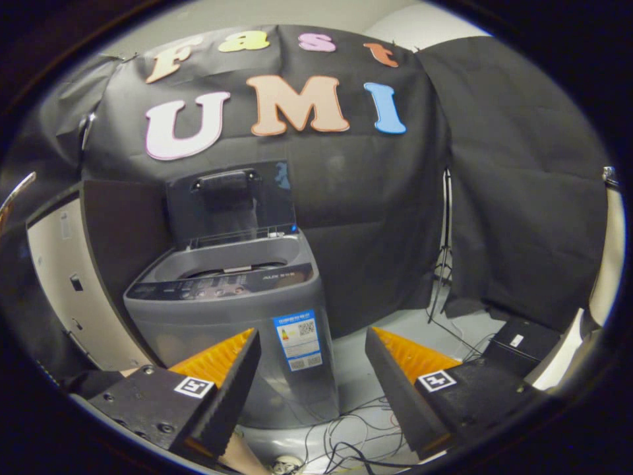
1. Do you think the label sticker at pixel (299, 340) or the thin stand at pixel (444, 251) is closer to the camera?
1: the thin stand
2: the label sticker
2
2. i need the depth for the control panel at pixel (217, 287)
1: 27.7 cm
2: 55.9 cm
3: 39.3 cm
1
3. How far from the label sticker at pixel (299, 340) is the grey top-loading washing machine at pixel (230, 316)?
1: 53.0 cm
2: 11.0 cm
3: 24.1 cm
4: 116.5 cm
2
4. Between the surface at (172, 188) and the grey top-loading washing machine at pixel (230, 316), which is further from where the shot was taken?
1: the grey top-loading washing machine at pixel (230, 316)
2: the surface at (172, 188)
2
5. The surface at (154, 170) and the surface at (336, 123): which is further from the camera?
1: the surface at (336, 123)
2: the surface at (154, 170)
1
